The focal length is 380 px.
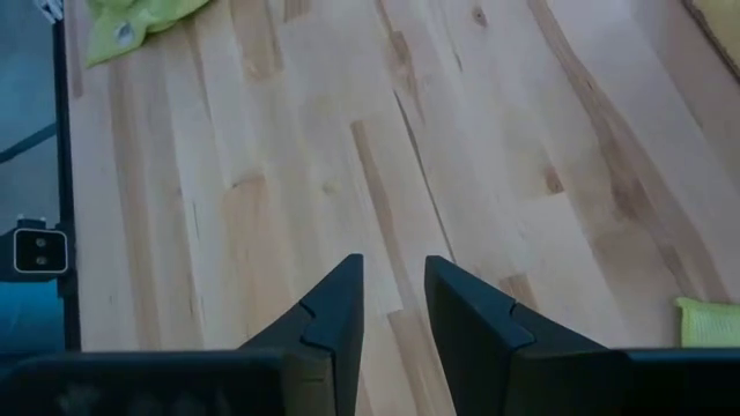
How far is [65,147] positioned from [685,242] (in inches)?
22.79

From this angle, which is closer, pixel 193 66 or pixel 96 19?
pixel 193 66

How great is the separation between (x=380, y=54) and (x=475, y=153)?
0.120 meters

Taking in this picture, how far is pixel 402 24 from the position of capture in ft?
1.042

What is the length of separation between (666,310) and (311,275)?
0.778 feet

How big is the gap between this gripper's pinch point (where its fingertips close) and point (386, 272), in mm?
175

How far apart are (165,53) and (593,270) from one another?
44.7 cm

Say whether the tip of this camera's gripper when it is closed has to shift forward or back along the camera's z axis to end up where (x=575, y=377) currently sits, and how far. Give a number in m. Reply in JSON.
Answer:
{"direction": "back", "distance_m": 0.064}

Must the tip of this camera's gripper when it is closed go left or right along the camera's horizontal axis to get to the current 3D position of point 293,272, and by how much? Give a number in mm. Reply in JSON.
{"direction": "left", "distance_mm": 71}

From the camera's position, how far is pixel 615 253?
0.237 m

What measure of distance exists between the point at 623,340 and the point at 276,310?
9.52 inches

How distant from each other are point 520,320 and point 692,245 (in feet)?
0.759

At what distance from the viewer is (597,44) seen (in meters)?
0.265

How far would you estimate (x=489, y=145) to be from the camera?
0.276 metres

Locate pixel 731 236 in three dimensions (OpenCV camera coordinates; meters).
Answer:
(0.216, 0.018, 0.221)

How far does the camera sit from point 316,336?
6.1 centimetres

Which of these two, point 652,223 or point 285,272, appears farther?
point 285,272

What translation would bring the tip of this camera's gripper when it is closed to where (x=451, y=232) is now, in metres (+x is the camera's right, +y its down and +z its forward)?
(0.050, 0.001, 0.163)

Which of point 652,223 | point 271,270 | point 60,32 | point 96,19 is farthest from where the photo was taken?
point 60,32

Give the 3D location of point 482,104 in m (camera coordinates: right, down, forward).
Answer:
(0.087, -0.077, 0.283)

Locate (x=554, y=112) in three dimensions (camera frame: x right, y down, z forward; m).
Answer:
(0.133, -0.067, 0.266)

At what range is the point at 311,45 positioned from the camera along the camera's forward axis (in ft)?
1.124

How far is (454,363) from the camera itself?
8.4 cm

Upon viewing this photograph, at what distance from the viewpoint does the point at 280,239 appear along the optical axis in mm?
314

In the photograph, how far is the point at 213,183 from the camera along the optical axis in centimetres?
34.7

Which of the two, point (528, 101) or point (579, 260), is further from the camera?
point (528, 101)

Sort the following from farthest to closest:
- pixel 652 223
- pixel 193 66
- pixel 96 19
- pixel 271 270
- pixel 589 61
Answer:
1. pixel 96 19
2. pixel 193 66
3. pixel 271 270
4. pixel 589 61
5. pixel 652 223
